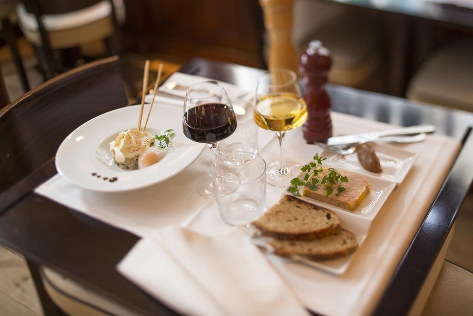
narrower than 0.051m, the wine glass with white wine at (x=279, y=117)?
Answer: no
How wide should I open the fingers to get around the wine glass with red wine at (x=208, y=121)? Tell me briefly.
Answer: Edge to edge, the wine glass with red wine at (x=208, y=121) spans 0.09m.
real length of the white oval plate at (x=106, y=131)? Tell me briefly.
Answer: The overall length of the white oval plate at (x=106, y=131) works out to 0.25m.
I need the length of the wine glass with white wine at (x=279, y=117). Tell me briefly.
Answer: At full length, the wine glass with white wine at (x=279, y=117) measures close to 0.20m.
